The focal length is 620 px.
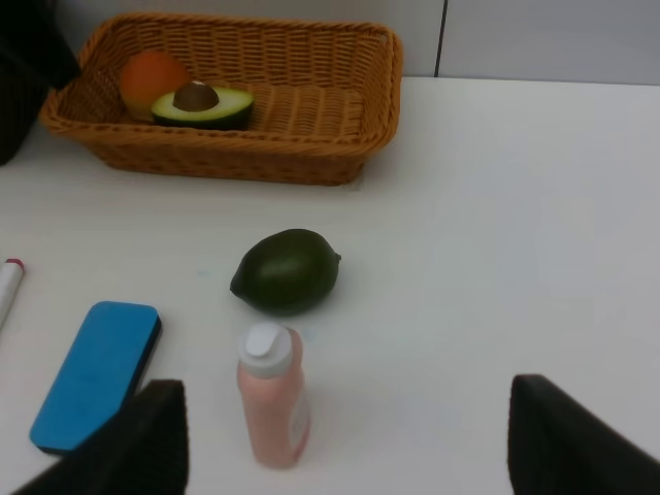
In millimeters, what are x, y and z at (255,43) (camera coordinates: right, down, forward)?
(-68, -195, 585)

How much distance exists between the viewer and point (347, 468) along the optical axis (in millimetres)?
378

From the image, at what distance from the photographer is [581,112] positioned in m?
0.593

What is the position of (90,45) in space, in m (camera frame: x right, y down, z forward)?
(-0.214, -0.186, 0.567)

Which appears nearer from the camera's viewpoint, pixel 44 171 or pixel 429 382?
pixel 429 382

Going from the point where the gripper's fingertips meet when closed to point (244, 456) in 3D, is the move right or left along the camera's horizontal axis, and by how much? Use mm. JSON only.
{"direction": "left", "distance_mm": 56}

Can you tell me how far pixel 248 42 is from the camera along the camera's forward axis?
58.5cm

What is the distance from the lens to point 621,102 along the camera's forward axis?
60.2 centimetres

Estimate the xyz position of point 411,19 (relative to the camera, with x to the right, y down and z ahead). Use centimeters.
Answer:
(7.9, -21.8, 58.6)

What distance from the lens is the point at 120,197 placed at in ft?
1.729

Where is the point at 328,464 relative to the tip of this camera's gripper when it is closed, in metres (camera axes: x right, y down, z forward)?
(-0.004, 0.099, 0.260)

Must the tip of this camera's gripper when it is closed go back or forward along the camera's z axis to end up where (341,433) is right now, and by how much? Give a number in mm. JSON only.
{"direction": "forward", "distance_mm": 273}

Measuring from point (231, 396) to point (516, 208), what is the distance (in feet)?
0.904

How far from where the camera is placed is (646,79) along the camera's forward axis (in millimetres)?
612

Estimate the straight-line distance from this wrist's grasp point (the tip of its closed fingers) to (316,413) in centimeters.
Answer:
29.1

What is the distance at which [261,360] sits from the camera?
11.89 inches

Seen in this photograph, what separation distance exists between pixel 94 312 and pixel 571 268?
350 millimetres

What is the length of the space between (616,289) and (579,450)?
407 millimetres

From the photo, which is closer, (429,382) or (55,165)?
(429,382)

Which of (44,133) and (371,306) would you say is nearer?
(371,306)

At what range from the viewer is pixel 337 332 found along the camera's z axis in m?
0.440

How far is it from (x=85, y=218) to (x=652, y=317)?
0.440m

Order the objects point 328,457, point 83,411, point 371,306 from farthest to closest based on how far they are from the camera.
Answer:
point 371,306 > point 328,457 > point 83,411

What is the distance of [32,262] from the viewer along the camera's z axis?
48.3cm

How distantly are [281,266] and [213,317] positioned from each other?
0.226 feet

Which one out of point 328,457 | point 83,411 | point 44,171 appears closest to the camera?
point 83,411

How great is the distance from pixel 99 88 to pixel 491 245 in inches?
14.71
